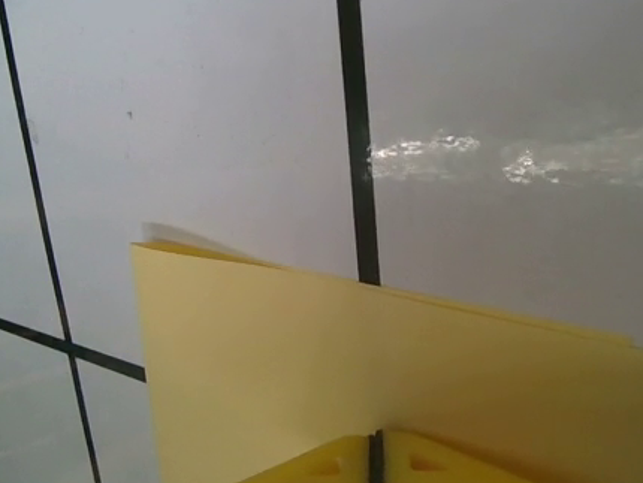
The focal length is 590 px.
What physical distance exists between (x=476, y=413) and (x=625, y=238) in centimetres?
3.2

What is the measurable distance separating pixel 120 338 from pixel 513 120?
0.106 metres

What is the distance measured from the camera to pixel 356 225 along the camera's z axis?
0.285ft

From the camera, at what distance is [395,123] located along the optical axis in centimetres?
7.9

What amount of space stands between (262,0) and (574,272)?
2.33 inches

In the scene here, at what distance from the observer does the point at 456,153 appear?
0.242ft

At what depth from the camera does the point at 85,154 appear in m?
0.131

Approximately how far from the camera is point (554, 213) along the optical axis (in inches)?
2.65

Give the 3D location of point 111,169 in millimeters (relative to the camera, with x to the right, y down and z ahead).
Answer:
(-43, -15, 126)

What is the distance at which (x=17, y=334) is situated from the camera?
178 millimetres

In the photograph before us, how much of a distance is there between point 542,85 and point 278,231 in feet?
0.158

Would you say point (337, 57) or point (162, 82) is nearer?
point (337, 57)

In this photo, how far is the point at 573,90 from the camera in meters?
0.063

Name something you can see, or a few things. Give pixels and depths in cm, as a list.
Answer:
- doubled paper [380, 355]: 8.9 cm

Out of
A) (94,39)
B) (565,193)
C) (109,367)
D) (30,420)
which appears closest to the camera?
(565,193)

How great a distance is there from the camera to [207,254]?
0.112 m

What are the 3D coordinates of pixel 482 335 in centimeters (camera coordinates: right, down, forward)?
(2.1, 1.3, 7.7)

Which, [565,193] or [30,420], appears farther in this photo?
[30,420]
